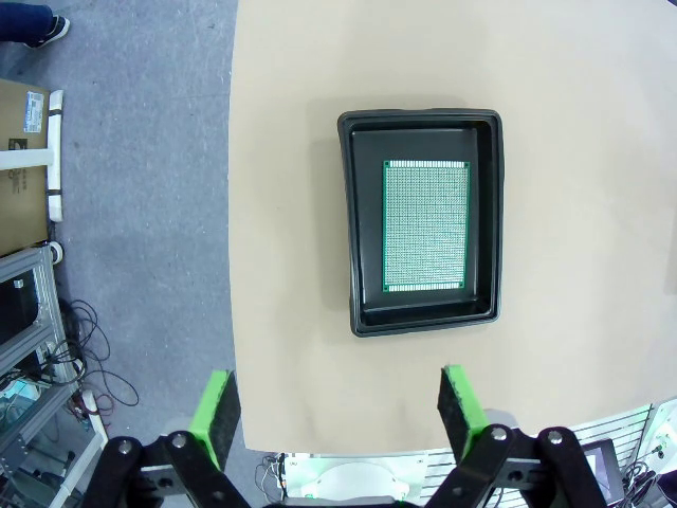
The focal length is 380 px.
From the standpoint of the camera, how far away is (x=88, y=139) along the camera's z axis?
43.46 inches

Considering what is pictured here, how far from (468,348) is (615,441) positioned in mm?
627

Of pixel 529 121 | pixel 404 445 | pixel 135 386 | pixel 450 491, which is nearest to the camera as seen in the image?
pixel 450 491

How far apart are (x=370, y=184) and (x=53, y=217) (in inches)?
53.82

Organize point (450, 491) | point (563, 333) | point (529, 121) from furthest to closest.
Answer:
point (563, 333) > point (529, 121) > point (450, 491)

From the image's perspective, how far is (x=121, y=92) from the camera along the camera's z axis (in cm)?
107.3

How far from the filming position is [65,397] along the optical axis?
45.22 inches

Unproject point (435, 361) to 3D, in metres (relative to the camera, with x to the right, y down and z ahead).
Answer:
(0.099, 0.106, 0.374)

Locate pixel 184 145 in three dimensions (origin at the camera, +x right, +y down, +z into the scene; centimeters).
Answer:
(-50.5, -36.8, 113.5)

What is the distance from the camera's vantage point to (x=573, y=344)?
0.38 m

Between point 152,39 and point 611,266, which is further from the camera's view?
point 152,39

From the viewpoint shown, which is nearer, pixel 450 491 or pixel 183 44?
pixel 450 491

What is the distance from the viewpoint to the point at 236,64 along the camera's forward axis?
0.29 metres

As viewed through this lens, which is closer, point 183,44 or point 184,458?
point 184,458

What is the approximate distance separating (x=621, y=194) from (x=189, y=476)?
455mm

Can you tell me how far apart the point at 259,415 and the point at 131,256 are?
107.9cm

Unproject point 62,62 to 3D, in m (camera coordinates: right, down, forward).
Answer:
(-1.038, -0.733, 1.016)

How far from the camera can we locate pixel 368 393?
38.0cm

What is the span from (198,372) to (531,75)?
1408 mm

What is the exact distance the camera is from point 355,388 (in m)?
0.38

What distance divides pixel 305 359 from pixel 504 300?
20.9 cm

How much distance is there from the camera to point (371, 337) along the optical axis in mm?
363

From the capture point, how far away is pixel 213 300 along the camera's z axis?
4.172 feet
